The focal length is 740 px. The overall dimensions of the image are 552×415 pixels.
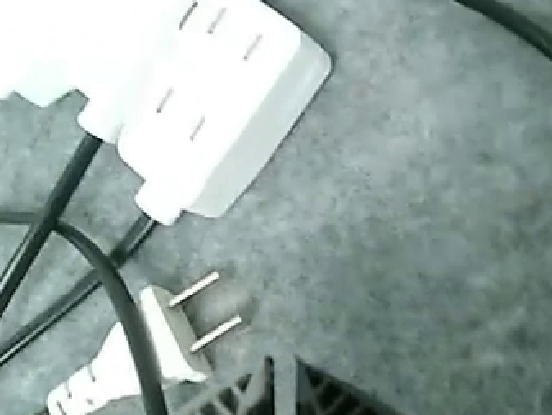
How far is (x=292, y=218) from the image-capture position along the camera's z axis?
5.95 inches

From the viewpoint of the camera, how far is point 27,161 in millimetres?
184

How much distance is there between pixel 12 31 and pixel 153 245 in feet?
0.182

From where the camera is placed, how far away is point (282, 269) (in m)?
0.149

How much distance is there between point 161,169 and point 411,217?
0.166 ft

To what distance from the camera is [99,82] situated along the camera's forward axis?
15.9cm

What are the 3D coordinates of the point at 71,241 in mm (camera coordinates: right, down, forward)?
(-43, 7, 163)

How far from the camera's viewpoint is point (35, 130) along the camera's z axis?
0.185 m

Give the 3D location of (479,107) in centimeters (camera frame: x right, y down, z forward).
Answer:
(3.9, -1.9, 14.1)

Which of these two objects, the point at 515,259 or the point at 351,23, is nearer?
the point at 515,259

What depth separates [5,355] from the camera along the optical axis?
0.171 meters

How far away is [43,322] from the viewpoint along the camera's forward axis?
0.553 feet

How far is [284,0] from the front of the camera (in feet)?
0.538

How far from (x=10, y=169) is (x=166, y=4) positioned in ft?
0.199

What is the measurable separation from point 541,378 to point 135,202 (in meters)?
0.093

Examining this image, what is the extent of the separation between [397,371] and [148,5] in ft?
0.286

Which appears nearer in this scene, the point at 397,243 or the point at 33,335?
the point at 397,243

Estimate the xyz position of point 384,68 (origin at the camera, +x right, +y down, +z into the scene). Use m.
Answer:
(0.022, -0.028, 0.150)

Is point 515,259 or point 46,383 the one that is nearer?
point 515,259

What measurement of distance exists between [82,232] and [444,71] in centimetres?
8.7

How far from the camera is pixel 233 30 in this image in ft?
0.487
